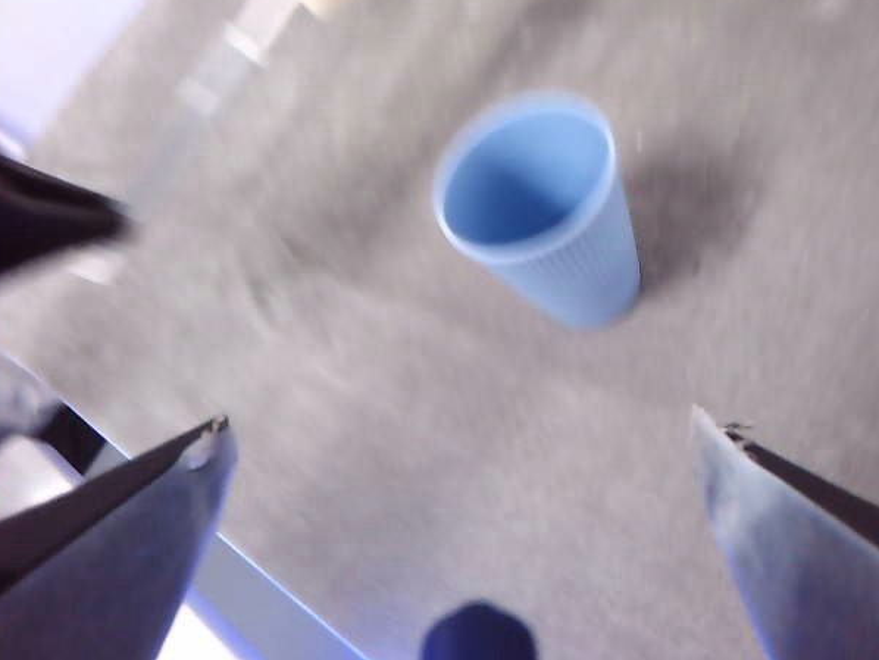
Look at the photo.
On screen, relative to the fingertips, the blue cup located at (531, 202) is higher.
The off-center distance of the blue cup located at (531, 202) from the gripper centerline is 1.3 inches right.
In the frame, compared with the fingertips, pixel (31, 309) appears higher.
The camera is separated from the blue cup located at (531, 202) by 13.5 inches.
